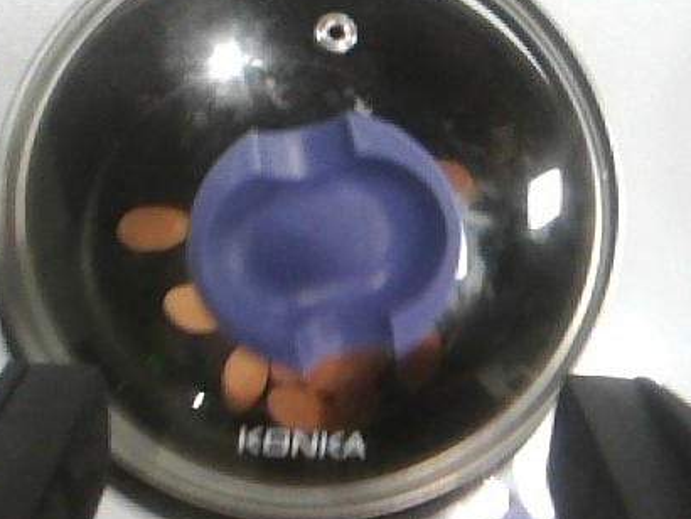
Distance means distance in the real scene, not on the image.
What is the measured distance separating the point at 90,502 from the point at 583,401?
0.205ft

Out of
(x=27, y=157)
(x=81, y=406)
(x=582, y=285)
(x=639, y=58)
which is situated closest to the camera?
(x=81, y=406)

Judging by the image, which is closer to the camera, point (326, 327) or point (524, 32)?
point (326, 327)

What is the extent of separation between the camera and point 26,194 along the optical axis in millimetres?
214

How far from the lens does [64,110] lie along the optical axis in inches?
8.51

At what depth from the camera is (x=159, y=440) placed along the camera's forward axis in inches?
8.94

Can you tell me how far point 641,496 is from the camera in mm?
89

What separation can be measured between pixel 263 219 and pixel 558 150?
9.4 centimetres

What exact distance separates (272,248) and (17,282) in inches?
3.18

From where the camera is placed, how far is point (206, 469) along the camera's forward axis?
0.752 ft

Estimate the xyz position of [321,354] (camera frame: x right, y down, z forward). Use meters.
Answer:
(-0.005, 0.021, 0.183)

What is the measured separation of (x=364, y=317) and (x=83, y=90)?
0.326 ft

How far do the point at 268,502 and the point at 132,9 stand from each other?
13.9 centimetres

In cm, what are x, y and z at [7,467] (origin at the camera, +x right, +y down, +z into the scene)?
(-3.6, 2.2, 8.8)

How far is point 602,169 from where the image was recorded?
0.231 m

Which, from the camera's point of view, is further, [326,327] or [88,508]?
[326,327]

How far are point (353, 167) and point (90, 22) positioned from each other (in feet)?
0.273

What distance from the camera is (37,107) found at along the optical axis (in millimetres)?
213

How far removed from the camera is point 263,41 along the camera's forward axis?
218 mm

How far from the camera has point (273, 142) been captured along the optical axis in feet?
0.589

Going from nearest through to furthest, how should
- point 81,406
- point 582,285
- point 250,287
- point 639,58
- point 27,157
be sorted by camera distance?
point 81,406
point 250,287
point 27,157
point 582,285
point 639,58

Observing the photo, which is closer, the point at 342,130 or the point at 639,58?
the point at 342,130

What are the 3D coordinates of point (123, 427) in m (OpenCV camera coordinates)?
(-0.060, 0.045, 0.225)
